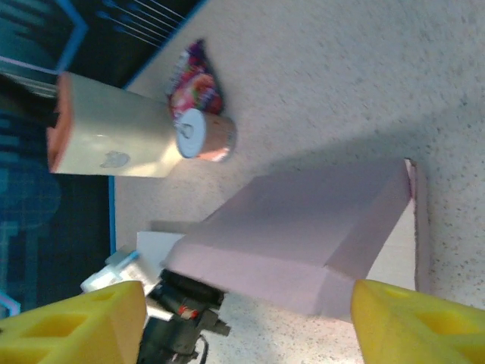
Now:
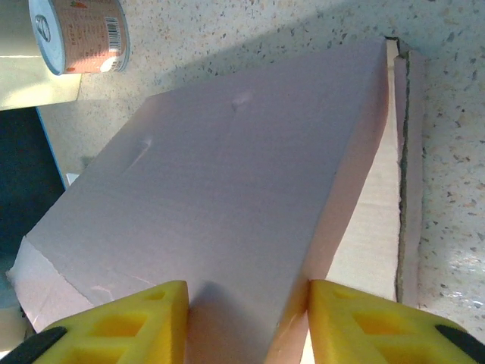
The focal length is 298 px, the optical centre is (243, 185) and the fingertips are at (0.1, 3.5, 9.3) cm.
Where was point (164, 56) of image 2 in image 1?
[264, 158]
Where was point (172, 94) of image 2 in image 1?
[272, 176]
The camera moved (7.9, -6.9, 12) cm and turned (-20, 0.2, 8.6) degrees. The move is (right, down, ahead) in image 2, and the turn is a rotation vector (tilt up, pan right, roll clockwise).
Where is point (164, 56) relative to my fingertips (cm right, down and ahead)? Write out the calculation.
Match in image 1: (264, 158)
Lens distortion: small
With the camera's turn undone = (264, 158) rotated by (20, -0.2, -8.6) degrees = (252, 42)
Shift in x = 252 - 164 = 88 px
Pixels from centre = 252 - 243 = 9 px
Depth = (focal length * move right - pixels from centre * move ahead) / shift = (298 * 7.9 - 9 * 12) / 88 = (2354.2 - 108) / 88 = 2246.2 / 88 = 25.5 cm
Right of the camera ~ -6.9 cm
Down from the camera ~ -11.1 cm
From the fingertips = (right, down, depth) - fingertips = (-6.9, -11.1, 25.5) - (0.1, 3.5, 9.3) = (-7.0, -14.6, 16.2) cm
Between the fingers? no
